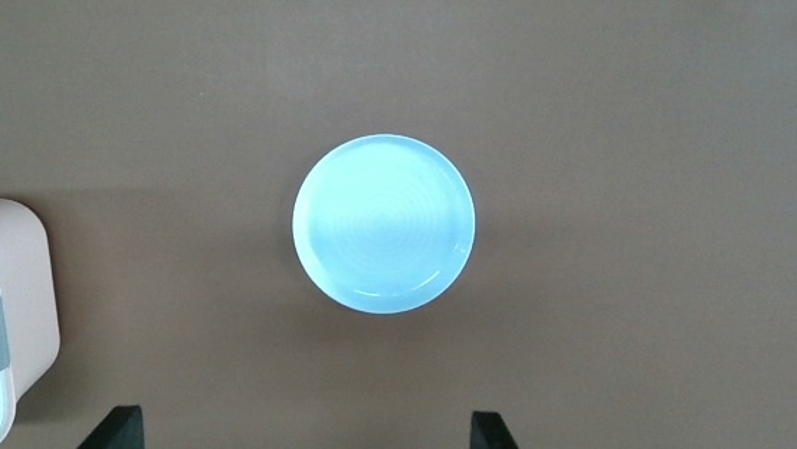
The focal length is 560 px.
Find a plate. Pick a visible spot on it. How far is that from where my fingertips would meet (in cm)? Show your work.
Where the fingertips would meet: pixel (312, 423), depth ≈ 16.4 cm
Plate: pixel (384, 219), depth ≈ 58.1 cm
Ahead = object depth - fingertip depth = 58.1 - 16.4 = 41.7 cm
Right of the fingertips ≈ 4.8 cm
Down from the fingertips ≈ -6.1 cm
Straight-line distance = sqrt(ahead^2 + right^2 + down^2) = sqrt(41.7^2 + 4.8^2 + (-6.1)^2) = 42.4 cm
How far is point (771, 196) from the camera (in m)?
0.575
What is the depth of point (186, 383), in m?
0.616
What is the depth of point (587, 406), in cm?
61.6
